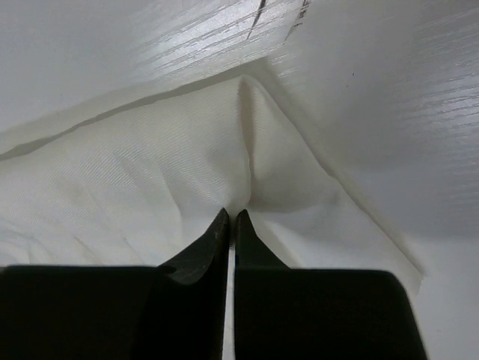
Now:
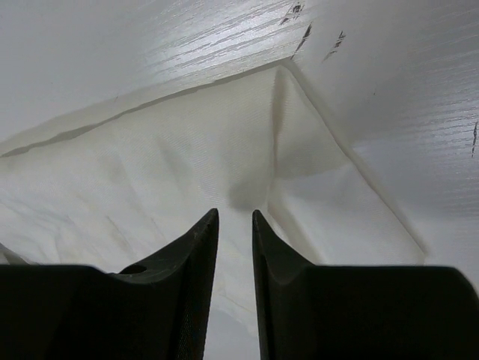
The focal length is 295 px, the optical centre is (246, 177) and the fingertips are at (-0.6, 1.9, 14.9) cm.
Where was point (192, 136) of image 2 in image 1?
[156, 151]
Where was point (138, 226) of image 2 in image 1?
[111, 247]
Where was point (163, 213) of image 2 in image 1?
[136, 232]
